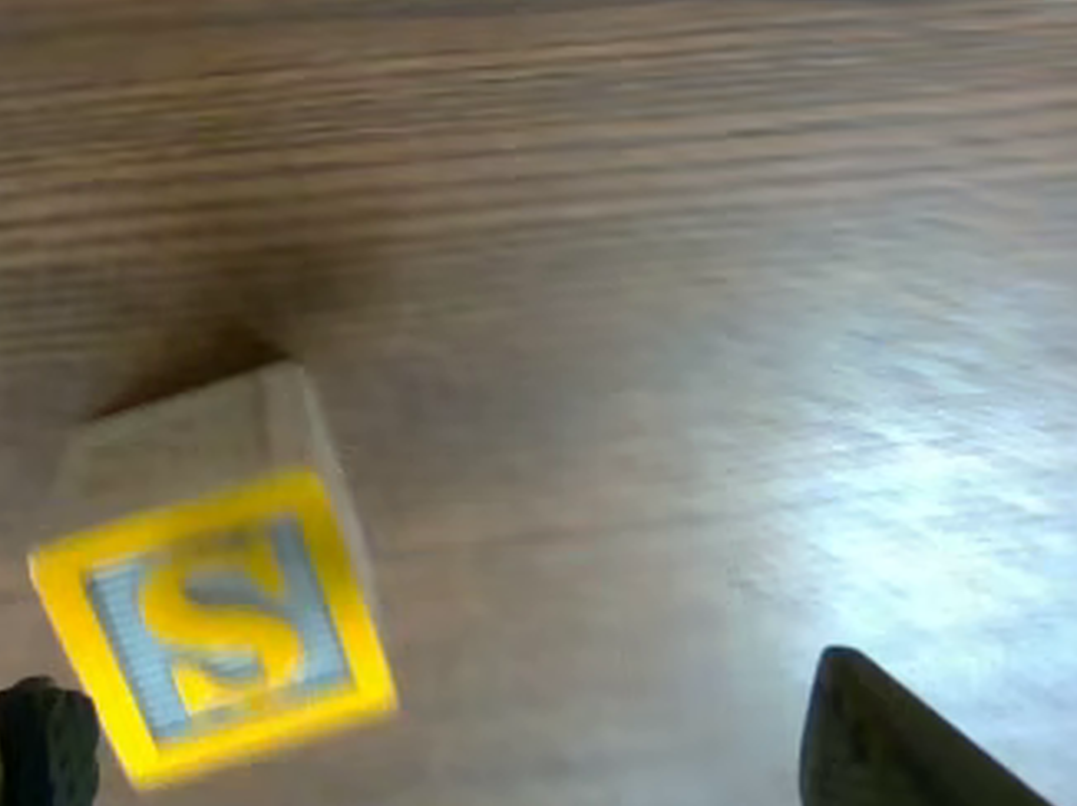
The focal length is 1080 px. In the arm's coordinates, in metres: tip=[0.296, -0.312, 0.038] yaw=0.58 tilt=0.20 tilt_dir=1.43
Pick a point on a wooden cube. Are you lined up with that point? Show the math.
Wooden cube: at (199, 566)
Where the gripper would land: (379, 623)
Gap right in the picture ≈ -0.018 m
Gap up in the picture ≈ 0.008 m
Picture right, in the arm's axes = (cos(yaw), sin(yaw)) = (cos(0.58), sin(0.58)) = (0.836, 0.548)
Picture up, in the arm's axes = (-sin(yaw), cos(yaw)) = (-0.548, 0.836)
Move = gap right * picture right + gap up * picture up = -0.018 * (0.836, 0.548) + 0.008 * (-0.548, 0.836) = (-0.019, -0.003) m
Target = tip + move = (0.296, -0.312) + (-0.019, -0.003) = (0.277, -0.315) m
Distance to move = sqrt((-0.019)^2 + (-0.003)^2) = 0.019 m
Lined up (within 0.02 m)? 0.019 < 0.02, so yes
